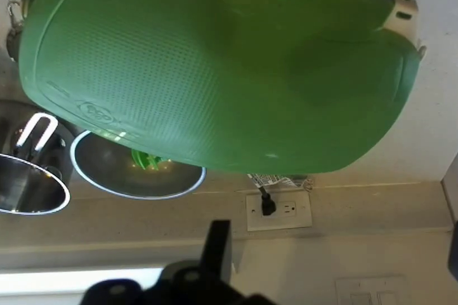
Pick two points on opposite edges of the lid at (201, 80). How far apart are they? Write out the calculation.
True size ≈ 26.2 cm
Edge pixels: (20, 80), (415, 80)
Size in pixels = 415 - 20 = 395 px
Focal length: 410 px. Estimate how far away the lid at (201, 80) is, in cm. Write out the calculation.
Distance from the camera = focal length × true size / size in pixels = 410 × 26.2 / 395 = 27.2 cm
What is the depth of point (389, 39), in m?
0.249
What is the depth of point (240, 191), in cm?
80.7
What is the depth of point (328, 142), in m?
0.311
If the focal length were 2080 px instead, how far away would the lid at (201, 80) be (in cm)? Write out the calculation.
Distance from the camera = focal length × true size / size in pixels = 2080 × 26.2 / 395 = 138.0 cm
